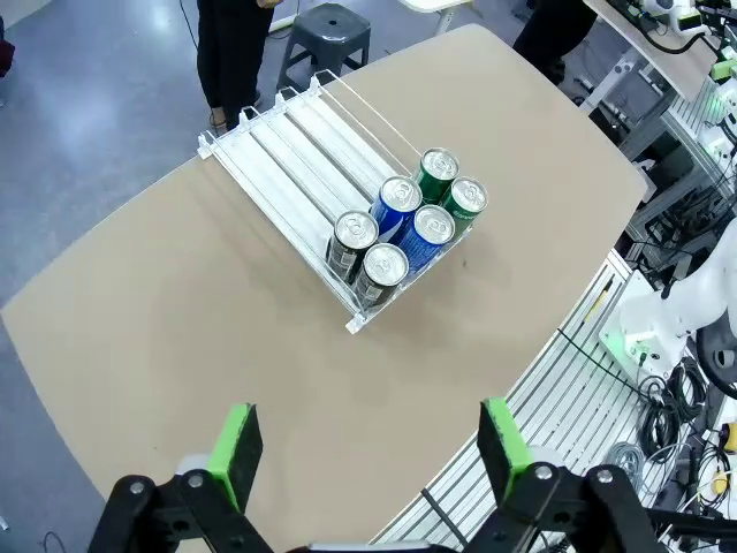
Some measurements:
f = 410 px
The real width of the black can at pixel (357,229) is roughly 0.042 meters.
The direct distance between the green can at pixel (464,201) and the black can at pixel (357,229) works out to 0.141 meters.
